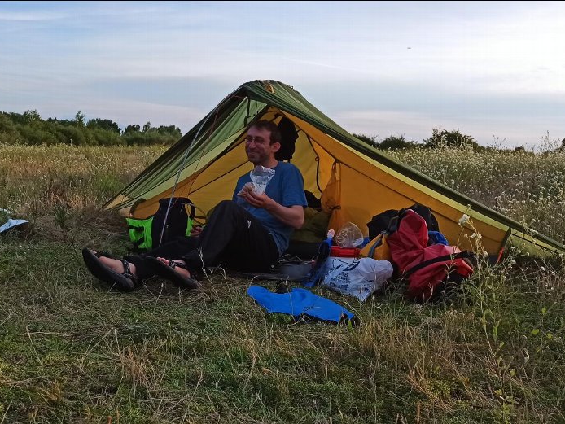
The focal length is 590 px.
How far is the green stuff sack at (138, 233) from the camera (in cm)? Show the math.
Edges: (139, 218), (139, 251)
Actual size ≈ 26.1 cm
Size in the image = 251 − 218 = 33 px
Depth = focal length × actual size ÷ size in the image = 590 × 26.1 ÷ 33 = 466.6 cm
